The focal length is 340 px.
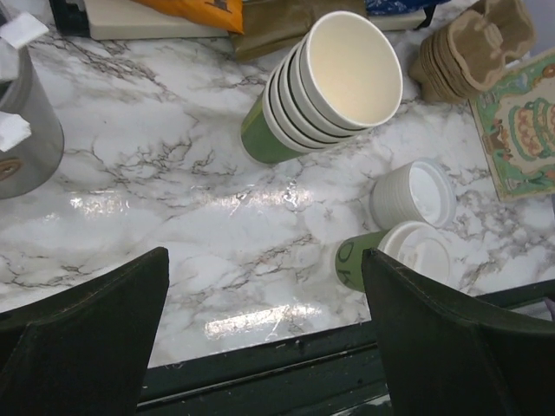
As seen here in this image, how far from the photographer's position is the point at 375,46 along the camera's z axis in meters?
0.27

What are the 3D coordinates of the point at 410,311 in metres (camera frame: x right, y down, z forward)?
(0.037, 0.028, 0.095)

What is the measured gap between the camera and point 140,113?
0.35 meters

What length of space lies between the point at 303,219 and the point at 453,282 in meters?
0.28

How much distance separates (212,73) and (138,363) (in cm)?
34.4

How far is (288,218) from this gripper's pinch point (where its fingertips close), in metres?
0.26

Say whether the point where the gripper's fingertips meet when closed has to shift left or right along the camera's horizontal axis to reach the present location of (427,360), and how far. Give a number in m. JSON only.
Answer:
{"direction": "right", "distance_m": 0.043}

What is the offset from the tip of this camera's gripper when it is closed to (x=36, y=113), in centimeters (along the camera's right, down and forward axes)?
(-15.0, -8.2, 6.6)

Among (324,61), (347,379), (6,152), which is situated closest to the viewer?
(6,152)

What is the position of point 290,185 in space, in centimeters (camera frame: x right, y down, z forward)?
(1.3, -3.3, 41.4)

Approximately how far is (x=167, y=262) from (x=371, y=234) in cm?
30.0

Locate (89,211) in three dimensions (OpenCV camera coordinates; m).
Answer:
(-0.179, -0.001, 0.317)

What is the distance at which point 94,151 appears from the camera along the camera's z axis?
12.77 inches

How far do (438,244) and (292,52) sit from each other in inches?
9.18

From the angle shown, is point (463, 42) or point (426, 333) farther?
point (463, 42)

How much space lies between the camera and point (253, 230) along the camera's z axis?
387 millimetres

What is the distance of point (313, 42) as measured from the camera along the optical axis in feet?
0.78

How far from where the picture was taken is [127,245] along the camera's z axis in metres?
0.33

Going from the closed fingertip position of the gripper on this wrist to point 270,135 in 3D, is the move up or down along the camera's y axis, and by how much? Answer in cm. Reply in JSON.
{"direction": "up", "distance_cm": 8.8}

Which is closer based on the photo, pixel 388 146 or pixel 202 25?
pixel 202 25

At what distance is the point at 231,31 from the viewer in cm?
35.7

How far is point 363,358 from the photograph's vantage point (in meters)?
0.43

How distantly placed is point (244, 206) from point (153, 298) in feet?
0.85

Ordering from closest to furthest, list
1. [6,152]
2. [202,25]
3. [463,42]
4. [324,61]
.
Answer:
[6,152] < [324,61] < [202,25] < [463,42]

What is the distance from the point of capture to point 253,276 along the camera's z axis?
38.1 cm

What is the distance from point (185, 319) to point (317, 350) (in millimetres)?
167
